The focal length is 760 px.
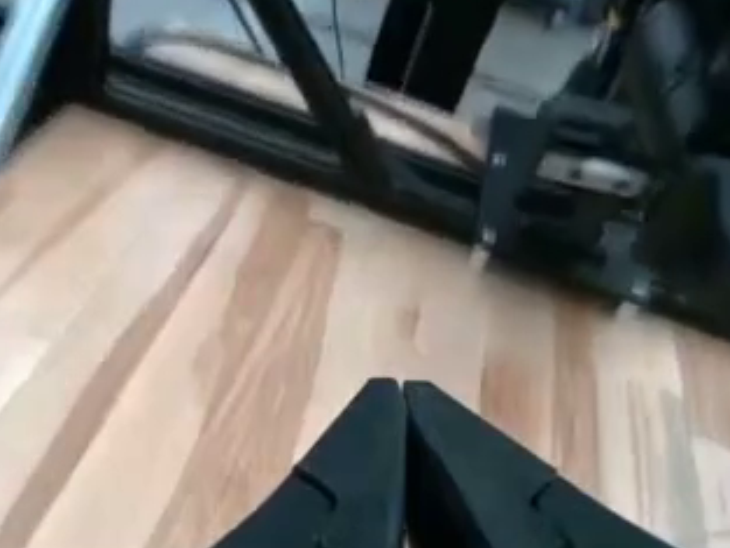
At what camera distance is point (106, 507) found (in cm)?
32.1

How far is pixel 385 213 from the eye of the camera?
1.776ft

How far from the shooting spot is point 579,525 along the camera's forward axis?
0.213 ft

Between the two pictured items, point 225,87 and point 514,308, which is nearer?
point 514,308

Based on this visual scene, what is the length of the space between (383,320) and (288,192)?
0.419 ft

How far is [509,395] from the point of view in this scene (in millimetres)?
444

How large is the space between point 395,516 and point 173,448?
306 millimetres

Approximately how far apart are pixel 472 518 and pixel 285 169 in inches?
18.97

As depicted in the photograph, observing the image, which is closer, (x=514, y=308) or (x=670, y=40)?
(x=670, y=40)

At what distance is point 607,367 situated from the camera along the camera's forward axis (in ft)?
1.598

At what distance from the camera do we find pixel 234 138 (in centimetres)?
53.5

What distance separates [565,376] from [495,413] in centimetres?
6.6

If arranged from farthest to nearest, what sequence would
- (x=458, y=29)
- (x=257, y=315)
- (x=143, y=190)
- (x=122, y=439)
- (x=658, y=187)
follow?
1. (x=458, y=29)
2. (x=143, y=190)
3. (x=257, y=315)
4. (x=122, y=439)
5. (x=658, y=187)

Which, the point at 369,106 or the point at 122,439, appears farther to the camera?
the point at 369,106

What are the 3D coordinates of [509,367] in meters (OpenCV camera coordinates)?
(0.087, 0.056, 0.463)

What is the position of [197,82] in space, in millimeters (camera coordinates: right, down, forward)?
(-127, -145, 569)

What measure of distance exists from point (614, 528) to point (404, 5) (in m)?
0.879

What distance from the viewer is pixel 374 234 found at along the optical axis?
52.3 cm

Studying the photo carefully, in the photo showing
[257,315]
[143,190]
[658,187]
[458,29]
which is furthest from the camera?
[458,29]

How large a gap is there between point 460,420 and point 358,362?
339 mm

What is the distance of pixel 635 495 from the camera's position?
415 mm

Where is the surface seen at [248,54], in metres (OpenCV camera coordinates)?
(-0.100, -0.187, 0.645)

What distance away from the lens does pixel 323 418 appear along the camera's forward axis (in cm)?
39.3
